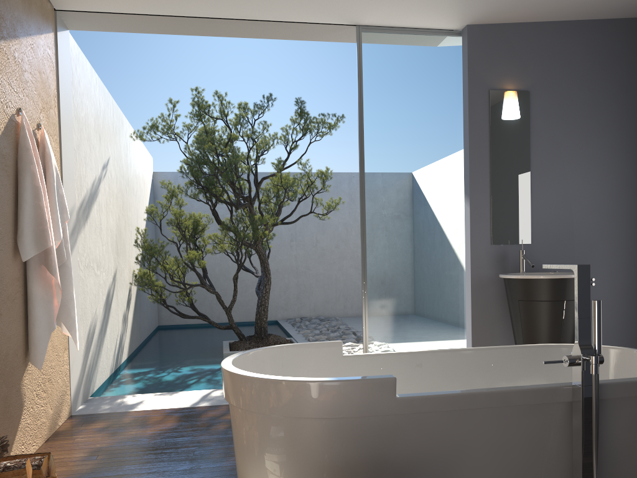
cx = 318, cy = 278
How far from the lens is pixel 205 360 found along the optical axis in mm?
6608

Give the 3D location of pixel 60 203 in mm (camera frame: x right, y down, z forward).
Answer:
(-1699, -495, 3626)

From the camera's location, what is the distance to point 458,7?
4.14m

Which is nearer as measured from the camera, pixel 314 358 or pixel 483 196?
pixel 314 358

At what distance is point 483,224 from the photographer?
4.56 meters

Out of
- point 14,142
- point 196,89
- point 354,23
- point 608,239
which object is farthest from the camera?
point 196,89

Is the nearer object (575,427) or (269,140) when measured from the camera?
(575,427)

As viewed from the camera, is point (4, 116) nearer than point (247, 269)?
Yes

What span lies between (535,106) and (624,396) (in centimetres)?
321

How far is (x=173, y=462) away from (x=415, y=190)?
2807 millimetres

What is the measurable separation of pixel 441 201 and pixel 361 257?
32.9 inches

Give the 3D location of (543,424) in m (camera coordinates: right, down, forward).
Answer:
(0.84, 0.55, 2.06)

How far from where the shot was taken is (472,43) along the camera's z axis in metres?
4.49

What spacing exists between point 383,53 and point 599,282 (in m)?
2.68

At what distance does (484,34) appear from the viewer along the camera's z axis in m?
4.51

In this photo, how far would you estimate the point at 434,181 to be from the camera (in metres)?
4.59

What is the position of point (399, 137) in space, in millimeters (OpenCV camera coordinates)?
(663, -1166, 4529)

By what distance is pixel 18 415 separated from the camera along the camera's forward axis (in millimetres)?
3088

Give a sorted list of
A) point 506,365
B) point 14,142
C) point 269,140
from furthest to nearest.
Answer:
point 269,140 > point 14,142 > point 506,365

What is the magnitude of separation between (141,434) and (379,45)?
3464mm

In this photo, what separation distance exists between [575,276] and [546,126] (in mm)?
3075

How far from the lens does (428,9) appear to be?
164 inches

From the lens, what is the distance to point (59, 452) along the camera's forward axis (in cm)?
332
